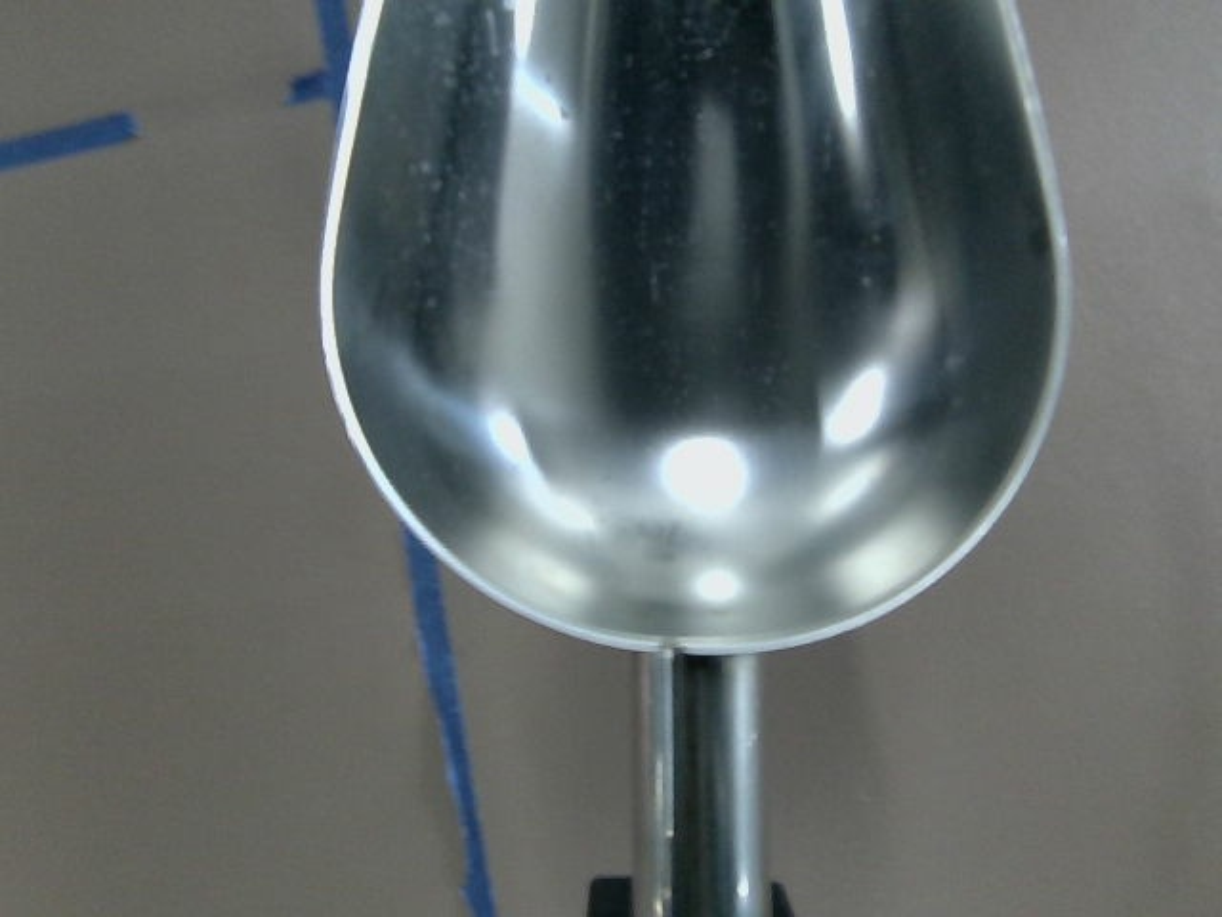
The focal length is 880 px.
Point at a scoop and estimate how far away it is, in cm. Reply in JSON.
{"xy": [697, 277], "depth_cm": 13.2}
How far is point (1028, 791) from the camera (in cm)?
25.9
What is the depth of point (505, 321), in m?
0.13
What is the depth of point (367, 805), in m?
0.28
